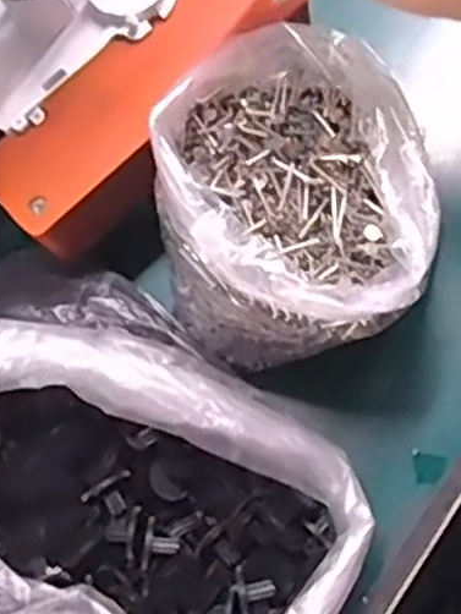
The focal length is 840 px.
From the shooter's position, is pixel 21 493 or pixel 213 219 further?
pixel 21 493

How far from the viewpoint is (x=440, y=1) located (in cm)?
26.0

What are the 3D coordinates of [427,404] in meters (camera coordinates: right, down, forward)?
(0.089, 0.044, 0.380)

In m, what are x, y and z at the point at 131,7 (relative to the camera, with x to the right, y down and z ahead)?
(-0.041, -0.124, 0.348)

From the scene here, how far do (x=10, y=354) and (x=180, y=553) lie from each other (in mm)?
104

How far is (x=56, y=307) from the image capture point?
0.36 meters

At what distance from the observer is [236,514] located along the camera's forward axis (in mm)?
345

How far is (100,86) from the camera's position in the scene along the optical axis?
350mm

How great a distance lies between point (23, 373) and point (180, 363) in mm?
58

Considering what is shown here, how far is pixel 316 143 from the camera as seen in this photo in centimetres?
31.7

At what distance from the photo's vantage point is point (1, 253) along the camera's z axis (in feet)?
1.23

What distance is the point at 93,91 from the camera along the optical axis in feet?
1.15

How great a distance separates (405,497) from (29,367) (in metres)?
0.16

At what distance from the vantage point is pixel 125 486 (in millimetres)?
360

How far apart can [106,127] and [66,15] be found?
0.164ft

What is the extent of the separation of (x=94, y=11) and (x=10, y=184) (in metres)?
0.08

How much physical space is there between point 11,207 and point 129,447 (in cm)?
10.8

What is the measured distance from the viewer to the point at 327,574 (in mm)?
318

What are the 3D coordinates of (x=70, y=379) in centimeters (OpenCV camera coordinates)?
(-5.9, 2.6, 32.8)

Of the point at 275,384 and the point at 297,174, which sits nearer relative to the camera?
the point at 297,174
